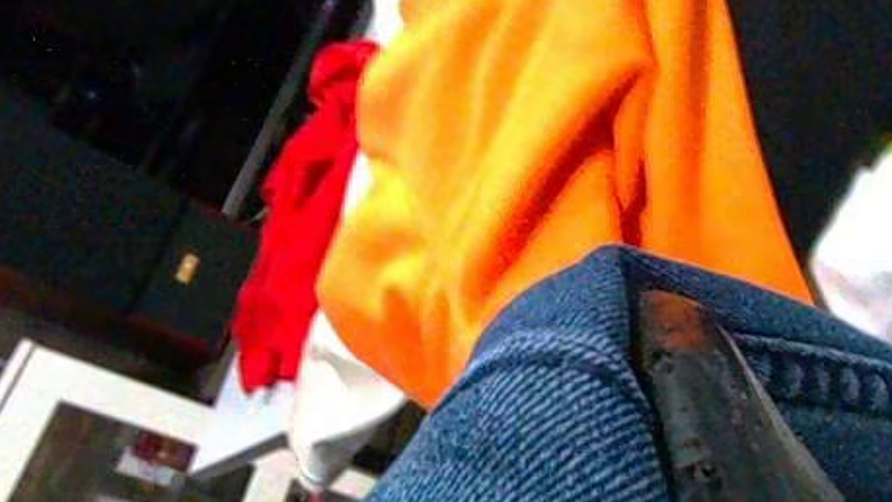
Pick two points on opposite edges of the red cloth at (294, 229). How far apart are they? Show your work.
Actual size ~ 29.9 cm
Edge pixels: (255, 388), (341, 42)
Apparent size = sqrt((341 - 255)**2 + (388 - 42)**2) = 357 px
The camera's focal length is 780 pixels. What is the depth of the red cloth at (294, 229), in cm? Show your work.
Distance from the camera = focal length * actual size / apparent size = 780 * 29.9 / 357 = 65.3 cm
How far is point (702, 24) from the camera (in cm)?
22.8
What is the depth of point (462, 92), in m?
0.275
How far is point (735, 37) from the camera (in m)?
0.229
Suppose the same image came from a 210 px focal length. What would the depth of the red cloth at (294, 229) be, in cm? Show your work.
Distance from the camera = focal length * actual size / apparent size = 210 * 29.9 / 357 = 17.6 cm
